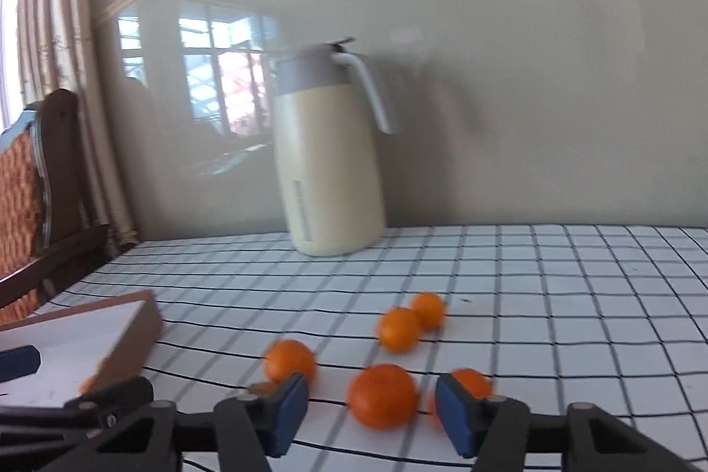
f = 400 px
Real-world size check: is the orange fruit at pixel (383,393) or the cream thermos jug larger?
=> the cream thermos jug
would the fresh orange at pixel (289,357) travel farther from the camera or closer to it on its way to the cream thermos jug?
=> farther
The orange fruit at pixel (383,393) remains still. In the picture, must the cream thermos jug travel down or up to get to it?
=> down
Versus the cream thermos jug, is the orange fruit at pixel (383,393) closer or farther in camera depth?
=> closer
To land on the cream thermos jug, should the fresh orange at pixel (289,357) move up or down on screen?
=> up
